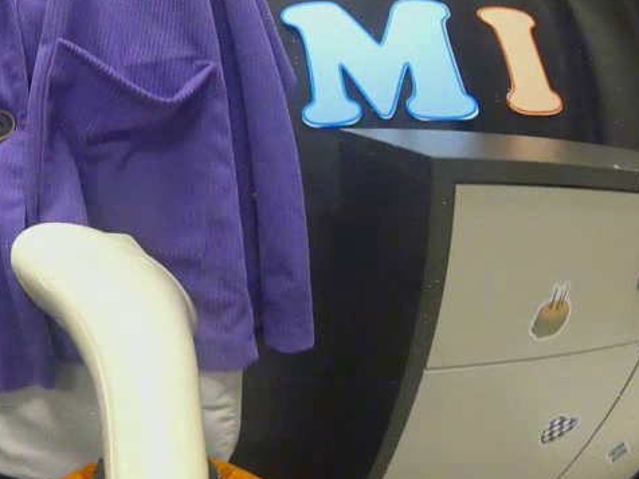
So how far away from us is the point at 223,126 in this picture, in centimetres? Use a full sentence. The point at 223,126 sits 25.3 cm from the camera.
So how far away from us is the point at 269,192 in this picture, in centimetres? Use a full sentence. The point at 269,192 sits 28.5 cm from the camera.
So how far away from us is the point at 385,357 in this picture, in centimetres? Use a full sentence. The point at 385,357 sits 34.5 cm from the camera.
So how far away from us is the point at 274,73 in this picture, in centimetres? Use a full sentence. The point at 274,73 sits 27.8 cm from the camera.
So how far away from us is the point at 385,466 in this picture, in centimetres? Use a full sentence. The point at 385,466 sits 34.3 cm from the camera.
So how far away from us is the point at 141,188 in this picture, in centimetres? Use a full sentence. The point at 141,188 sits 24.3 cm from the camera.
